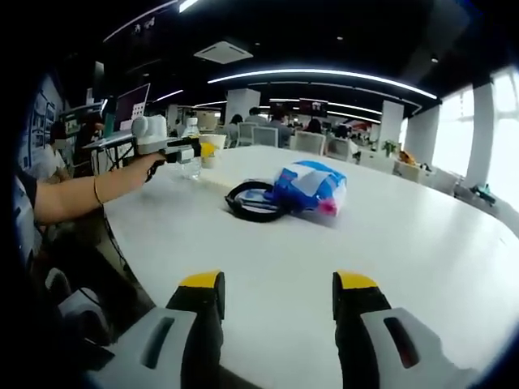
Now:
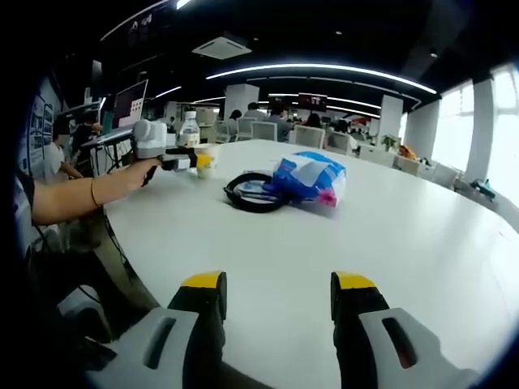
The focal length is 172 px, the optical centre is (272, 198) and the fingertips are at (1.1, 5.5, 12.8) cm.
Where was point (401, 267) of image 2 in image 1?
[400, 273]
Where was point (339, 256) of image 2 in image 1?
[339, 265]
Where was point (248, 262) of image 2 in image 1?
[248, 271]
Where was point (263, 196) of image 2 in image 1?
[265, 205]
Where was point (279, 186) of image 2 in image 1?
[280, 196]
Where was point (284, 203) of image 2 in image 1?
[285, 213]
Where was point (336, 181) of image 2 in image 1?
[337, 191]
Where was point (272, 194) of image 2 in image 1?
[273, 203]
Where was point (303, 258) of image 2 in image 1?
[303, 267]
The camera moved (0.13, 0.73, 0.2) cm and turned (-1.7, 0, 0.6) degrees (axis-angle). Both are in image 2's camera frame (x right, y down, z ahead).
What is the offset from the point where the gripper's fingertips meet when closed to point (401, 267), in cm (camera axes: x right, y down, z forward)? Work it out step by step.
Match in image 1: (400, 273)
Lens distortion: too large to triangulate
Estimated depth: about 18.2 cm
Right of the camera: about 18.7 cm
Down from the camera: about 10.0 cm
From the fingertips = (right, down, depth) - fingertips = (18.7, 10.0, 18.2) - (1.1, 5.5, 12.8) = (17.6, 4.5, 5.4) cm
Between the fingers? no
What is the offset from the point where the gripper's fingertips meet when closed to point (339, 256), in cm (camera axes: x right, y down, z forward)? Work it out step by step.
Match in image 1: (339, 265)
Lens distortion: too large to triangulate
Estimated depth: about 20.8 cm
Right of the camera: about 8.9 cm
Down from the camera: about 7.8 cm
From the fingertips = (right, down, depth) - fingertips = (8.9, 7.8, 20.8) - (1.1, 5.5, 12.8) = (7.8, 2.3, 8.0) cm
Between the fingers? no
